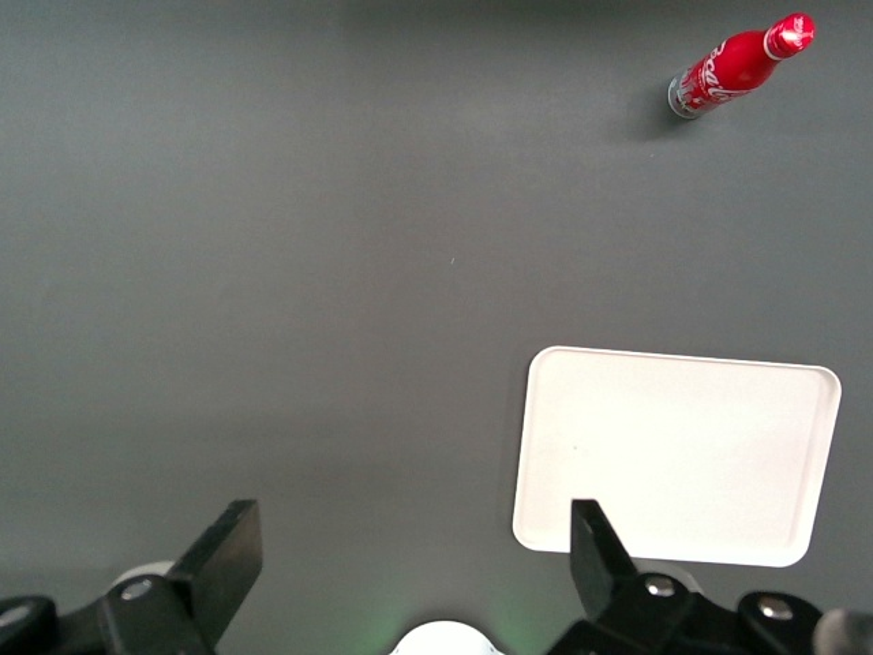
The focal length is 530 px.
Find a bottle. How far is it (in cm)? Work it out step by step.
Pixel: (741, 64)
Edges: (726, 40), (757, 87)
Size in the image = √((757 - 726)² + (87 - 40)²) = 56 px
True size ≈ 5.1 cm
Distance = focal length · true size / size in the image = 530 · 5.1 / 56 = 48.3 cm
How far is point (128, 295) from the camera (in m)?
0.610
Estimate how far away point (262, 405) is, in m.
0.631
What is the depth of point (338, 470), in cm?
64.5
